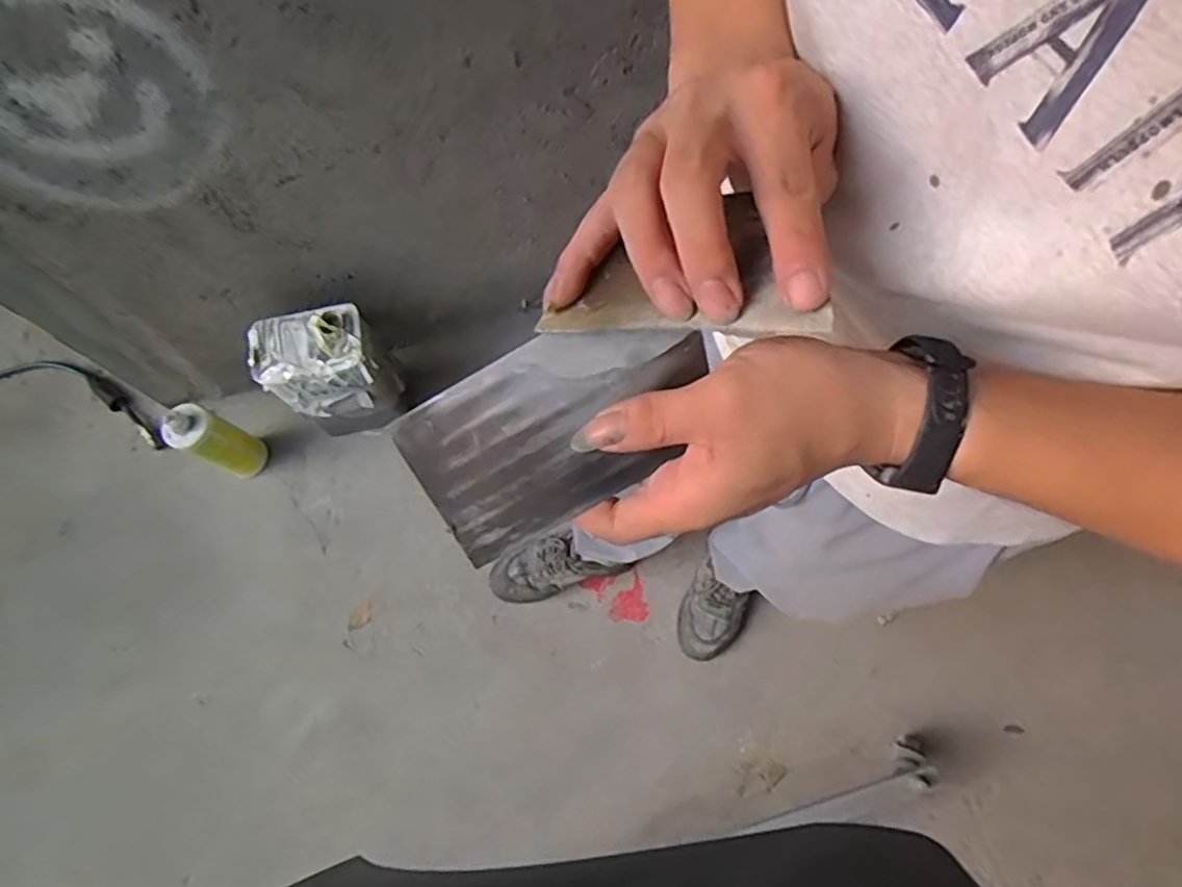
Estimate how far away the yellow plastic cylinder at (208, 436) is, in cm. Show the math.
Opposite edges: (163, 417), (268, 461)
Real size ≈ 20.7 cm
Apparent size = √((268 - 163)² + (461 - 417)²) = 114 px
Focal length ≈ 690 px
Depth = focal length × real size / apparent size = 690 × 20.7 / 114 = 125.3 cm
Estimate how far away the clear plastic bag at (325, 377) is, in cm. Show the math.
Opposite edges: (249, 370), (397, 370)
Real size ≈ 27.0 cm
Apparent size = 397 - 249 = 148 px
Depth = focal length × real size / apparent size = 690 × 27.0 / 148 = 125.9 cm
